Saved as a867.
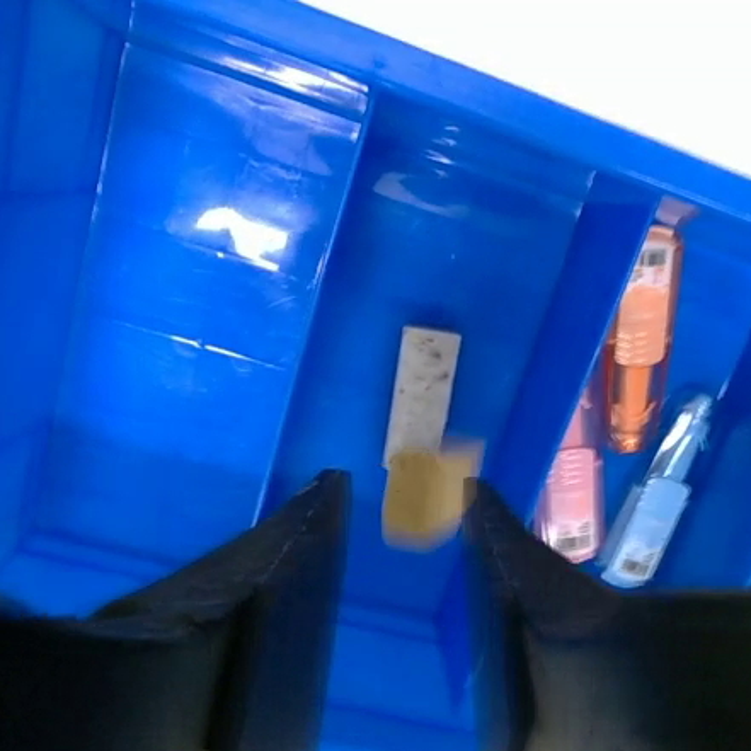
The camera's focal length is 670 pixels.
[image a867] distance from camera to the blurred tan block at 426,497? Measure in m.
The distance between the camera and the blurred tan block at 426,497 comes out to 0.251 meters.

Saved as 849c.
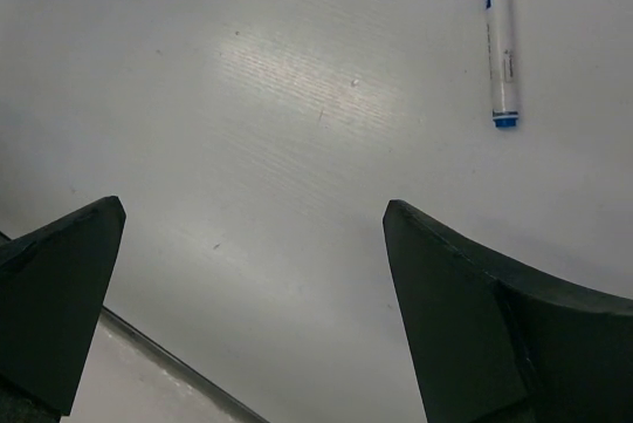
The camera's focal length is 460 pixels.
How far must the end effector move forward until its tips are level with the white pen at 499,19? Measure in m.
Counting only the direction the gripper points, the white pen at 499,19 is ahead of the jaw tips by 0.179 meters.

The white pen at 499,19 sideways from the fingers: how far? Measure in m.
Compared with the fingertips, the white pen at 499,19 sits off to the side by 0.156 meters right.

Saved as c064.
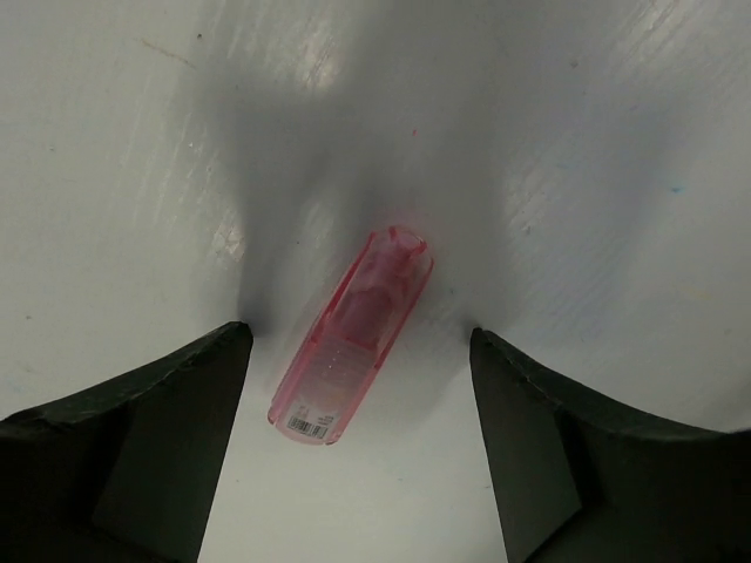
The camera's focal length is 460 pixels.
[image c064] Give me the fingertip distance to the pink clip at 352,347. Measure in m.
The Euclidean distance from the gripper fingertips to the pink clip at 352,347 is 0.007 meters.

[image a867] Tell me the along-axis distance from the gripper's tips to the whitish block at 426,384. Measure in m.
Looking down the gripper's axis, the fingertips are behind the whitish block at 426,384 by 0.080 meters.

